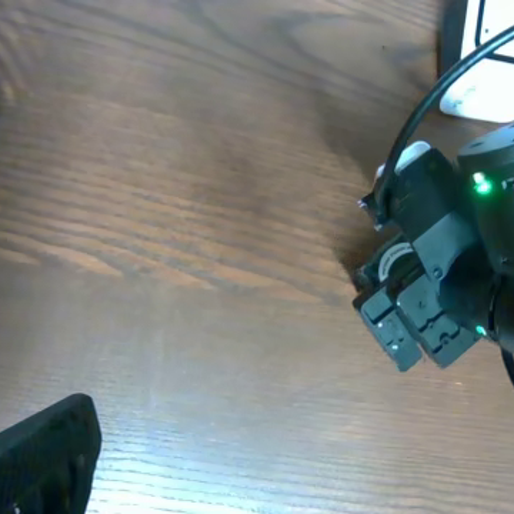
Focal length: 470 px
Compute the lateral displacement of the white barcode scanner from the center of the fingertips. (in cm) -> right: 16.4 cm
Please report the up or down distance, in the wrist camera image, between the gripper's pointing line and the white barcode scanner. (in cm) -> up: 2.7 cm
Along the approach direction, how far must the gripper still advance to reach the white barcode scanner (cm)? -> 37.0 cm
